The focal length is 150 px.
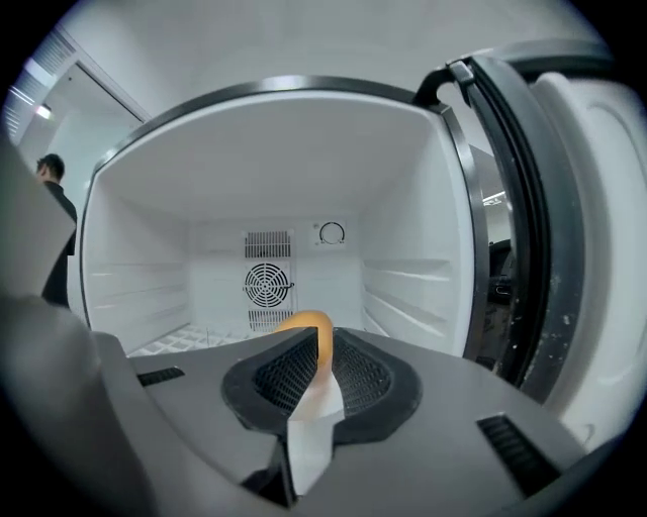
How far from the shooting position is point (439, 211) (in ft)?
0.300

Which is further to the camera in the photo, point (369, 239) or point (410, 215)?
point (369, 239)

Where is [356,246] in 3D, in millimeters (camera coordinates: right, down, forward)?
(62, -18, 280)

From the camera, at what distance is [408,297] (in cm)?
13.3

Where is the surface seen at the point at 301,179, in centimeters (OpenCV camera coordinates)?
(-2.4, -8.6, 15.9)

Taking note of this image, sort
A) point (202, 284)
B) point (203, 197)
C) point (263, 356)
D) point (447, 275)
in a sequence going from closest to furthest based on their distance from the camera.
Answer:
point (263, 356) < point (447, 275) < point (203, 197) < point (202, 284)

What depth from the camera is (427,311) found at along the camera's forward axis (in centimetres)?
10.7

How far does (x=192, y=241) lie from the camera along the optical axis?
260mm

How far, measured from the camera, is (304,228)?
0.280 meters

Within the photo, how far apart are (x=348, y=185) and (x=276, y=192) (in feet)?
0.299

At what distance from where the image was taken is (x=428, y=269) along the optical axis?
0.349ft

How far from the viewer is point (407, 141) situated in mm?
94

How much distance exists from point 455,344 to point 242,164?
0.231 meters

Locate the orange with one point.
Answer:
(321, 321)

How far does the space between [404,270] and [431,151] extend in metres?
0.106

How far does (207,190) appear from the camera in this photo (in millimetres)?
158

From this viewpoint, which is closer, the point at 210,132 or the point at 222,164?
the point at 210,132

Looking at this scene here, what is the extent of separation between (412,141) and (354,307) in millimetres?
268
